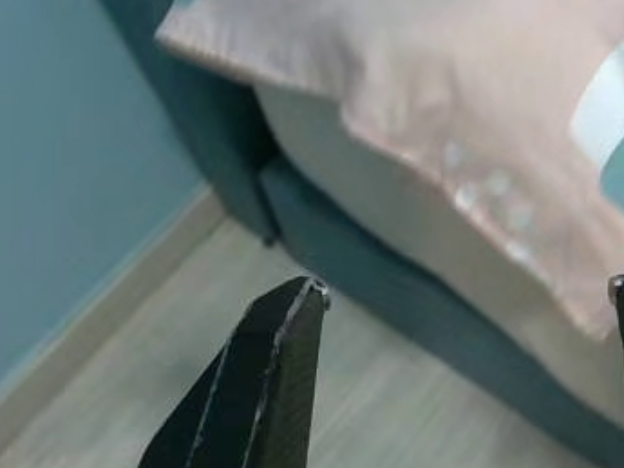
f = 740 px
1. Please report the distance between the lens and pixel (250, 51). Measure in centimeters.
roughly 48.0 cm
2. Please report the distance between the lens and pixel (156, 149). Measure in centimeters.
roughly 82.2 cm
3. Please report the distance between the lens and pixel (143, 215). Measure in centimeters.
roughly 86.8 cm
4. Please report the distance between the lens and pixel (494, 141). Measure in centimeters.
roughly 36.9 cm
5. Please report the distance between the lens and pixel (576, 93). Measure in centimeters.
roughly 34.7 cm
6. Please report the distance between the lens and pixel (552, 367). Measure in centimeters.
roughly 55.4 cm
